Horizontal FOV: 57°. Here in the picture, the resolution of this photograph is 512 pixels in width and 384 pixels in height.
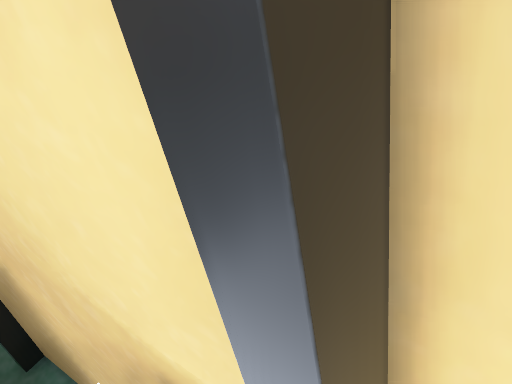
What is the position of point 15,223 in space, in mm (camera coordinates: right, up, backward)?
(-502, -66, -977)

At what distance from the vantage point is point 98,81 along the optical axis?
43.7 cm

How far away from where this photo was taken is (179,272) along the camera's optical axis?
0.594 metres

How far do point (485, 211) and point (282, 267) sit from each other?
12.3 centimetres

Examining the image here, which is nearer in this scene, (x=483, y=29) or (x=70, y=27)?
(x=483, y=29)

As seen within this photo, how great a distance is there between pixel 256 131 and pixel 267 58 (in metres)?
0.034

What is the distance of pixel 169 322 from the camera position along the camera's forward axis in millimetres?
742

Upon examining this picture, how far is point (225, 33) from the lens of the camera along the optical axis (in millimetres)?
167

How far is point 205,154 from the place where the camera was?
0.220m

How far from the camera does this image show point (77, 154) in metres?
0.568

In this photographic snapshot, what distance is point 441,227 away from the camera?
0.959ft

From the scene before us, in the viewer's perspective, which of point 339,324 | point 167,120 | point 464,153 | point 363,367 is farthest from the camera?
point 363,367

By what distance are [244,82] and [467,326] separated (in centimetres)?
25.8

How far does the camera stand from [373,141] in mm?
257

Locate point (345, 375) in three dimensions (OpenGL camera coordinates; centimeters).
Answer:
(6.3, -13.0, -33.1)

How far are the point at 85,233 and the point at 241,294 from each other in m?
0.515

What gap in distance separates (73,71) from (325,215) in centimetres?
33.2

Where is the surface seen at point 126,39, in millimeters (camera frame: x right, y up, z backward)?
(-57, 67, -204)

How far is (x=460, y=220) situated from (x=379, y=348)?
0.509 feet

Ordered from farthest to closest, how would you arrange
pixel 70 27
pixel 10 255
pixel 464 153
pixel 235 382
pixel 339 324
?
pixel 10 255 → pixel 235 382 → pixel 70 27 → pixel 339 324 → pixel 464 153

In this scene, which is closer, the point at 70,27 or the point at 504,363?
the point at 504,363

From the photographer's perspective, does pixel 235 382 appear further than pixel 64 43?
Yes

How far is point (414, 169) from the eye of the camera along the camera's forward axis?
278 mm
